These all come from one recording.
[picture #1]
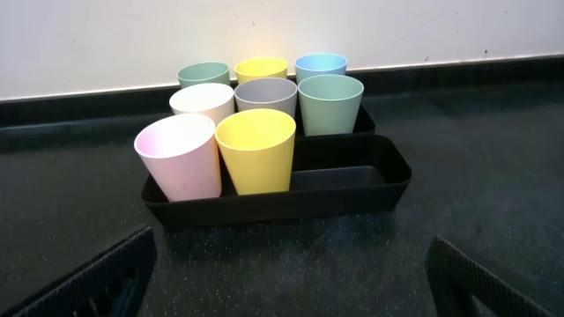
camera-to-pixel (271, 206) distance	27.3 cm
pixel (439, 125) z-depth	41.8 cm
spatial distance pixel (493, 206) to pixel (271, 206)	22.3 cm
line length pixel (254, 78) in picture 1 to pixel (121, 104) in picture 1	27.3 cm
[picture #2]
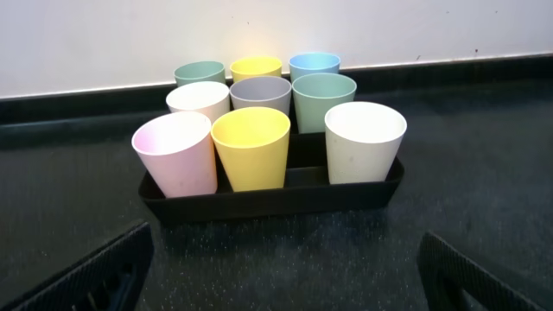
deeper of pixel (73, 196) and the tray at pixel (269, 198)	Pixel (73, 196)
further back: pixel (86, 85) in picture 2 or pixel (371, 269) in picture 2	Pixel (86, 85) in picture 2
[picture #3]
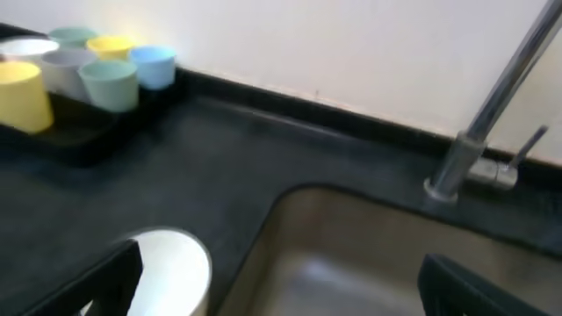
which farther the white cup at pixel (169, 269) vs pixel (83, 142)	Pixel (83, 142)
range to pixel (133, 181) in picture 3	37.3 cm
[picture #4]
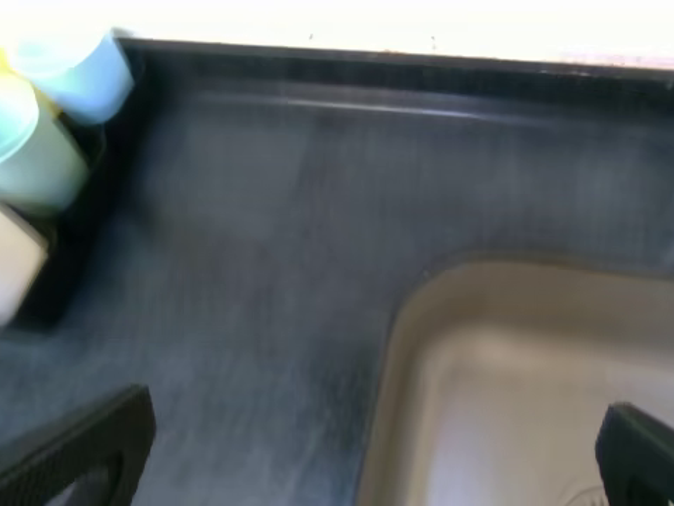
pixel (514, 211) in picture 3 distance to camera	41.0 cm
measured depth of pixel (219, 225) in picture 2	28.7 cm
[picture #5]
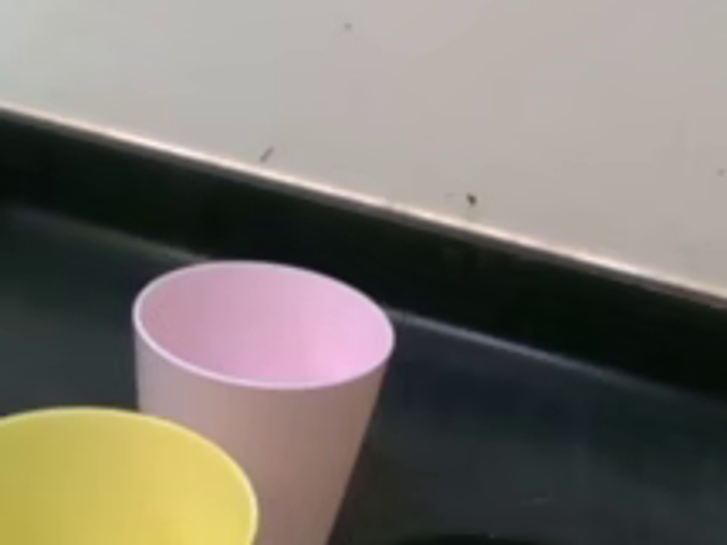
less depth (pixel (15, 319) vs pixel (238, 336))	Pixel (238, 336)
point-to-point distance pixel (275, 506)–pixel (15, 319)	19.3 cm
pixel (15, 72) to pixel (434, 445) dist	28.2 cm
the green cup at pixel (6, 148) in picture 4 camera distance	32.5 cm
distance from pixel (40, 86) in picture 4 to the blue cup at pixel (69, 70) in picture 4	2.5 cm
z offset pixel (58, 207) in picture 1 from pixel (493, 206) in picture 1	4.6 cm
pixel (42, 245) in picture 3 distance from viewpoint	28.9 cm
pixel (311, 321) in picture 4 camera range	32.8 cm
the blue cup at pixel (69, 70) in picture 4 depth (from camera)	36.6 cm
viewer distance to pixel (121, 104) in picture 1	49.3 cm
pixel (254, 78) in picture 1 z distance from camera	36.5 cm
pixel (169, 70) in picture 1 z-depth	46.1 cm
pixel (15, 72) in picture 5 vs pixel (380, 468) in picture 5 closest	Pixel (380, 468) in picture 5
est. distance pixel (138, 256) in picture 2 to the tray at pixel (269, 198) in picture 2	18.6 cm
